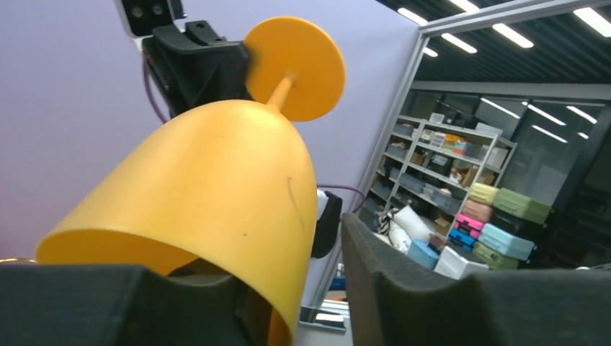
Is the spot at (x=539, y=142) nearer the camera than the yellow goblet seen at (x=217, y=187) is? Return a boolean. false
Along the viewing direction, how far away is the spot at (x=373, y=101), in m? about 0.89 m
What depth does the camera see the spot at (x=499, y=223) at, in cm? about 366 cm
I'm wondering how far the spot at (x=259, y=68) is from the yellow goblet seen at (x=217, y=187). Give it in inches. about 5 in
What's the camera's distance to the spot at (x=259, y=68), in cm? about 21 cm
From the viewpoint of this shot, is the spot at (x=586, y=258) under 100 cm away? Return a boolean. false
